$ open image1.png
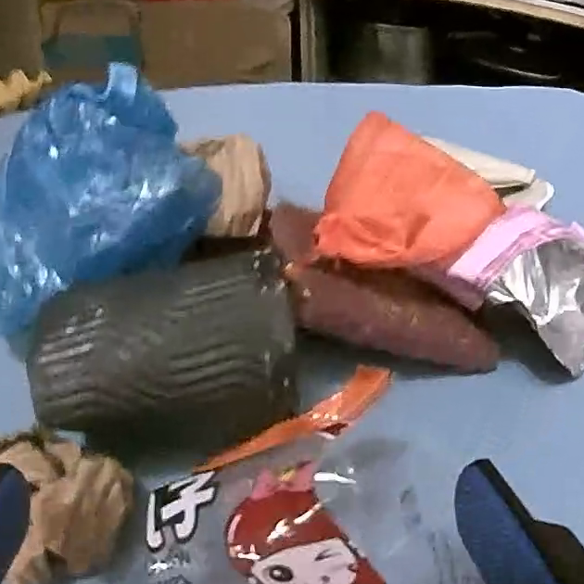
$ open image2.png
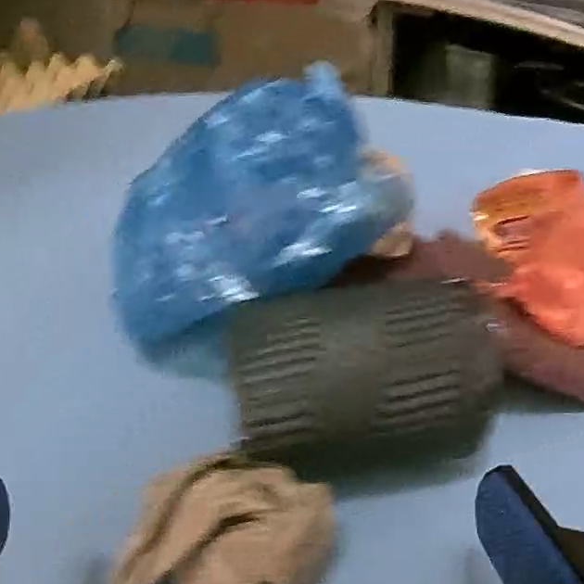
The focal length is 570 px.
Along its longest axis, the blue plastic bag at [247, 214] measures 10.1 cm.
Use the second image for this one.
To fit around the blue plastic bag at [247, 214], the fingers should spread 6.0 cm.
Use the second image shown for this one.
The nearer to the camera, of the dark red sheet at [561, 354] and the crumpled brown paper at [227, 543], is the crumpled brown paper.
